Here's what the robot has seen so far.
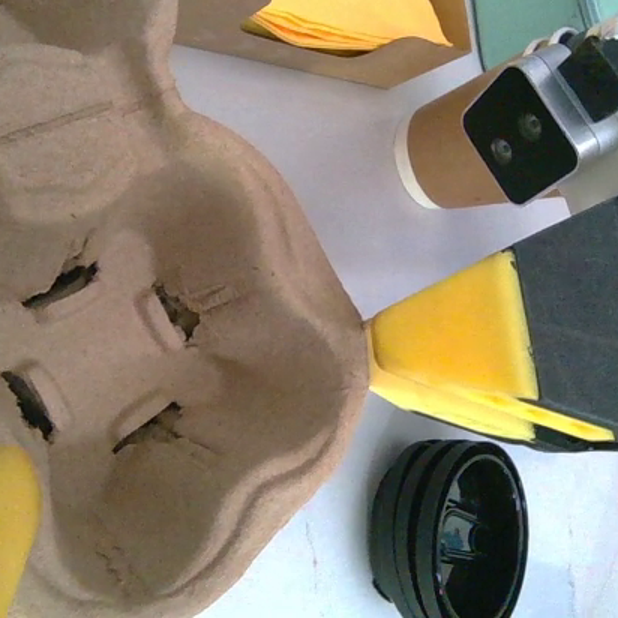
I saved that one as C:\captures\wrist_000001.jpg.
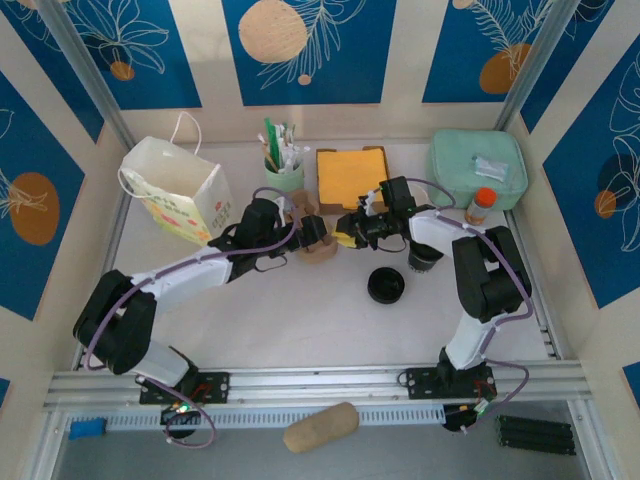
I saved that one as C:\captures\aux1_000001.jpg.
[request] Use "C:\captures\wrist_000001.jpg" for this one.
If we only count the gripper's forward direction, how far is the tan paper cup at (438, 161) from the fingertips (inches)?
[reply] 10.0 inches
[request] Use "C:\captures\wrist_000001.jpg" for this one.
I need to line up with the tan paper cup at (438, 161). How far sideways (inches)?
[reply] right 2.5 inches
